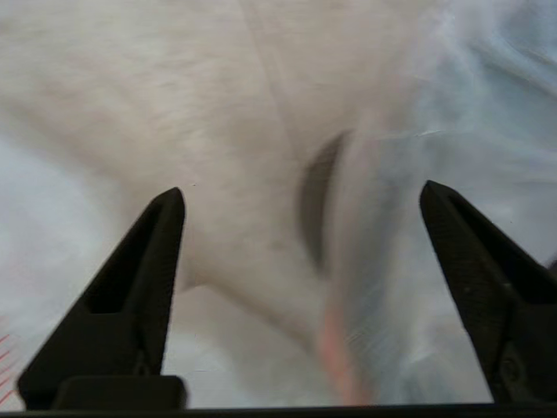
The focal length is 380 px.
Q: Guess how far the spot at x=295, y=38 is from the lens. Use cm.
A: 43.5
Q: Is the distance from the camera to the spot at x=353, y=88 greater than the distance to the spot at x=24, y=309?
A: Yes
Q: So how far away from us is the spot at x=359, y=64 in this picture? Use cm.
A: 44.6
